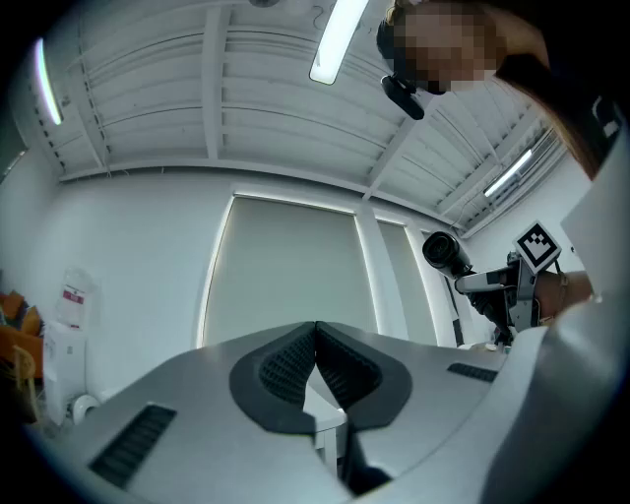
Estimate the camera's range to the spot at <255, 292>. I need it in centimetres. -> 129
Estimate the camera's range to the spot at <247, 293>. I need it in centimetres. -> 127
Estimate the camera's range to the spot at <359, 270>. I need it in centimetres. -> 178
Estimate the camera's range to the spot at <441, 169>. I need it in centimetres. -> 191
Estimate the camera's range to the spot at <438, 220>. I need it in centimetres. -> 286
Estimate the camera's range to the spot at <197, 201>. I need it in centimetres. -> 138
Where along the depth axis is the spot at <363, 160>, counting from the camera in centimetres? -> 187
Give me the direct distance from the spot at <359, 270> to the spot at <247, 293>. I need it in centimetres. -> 128
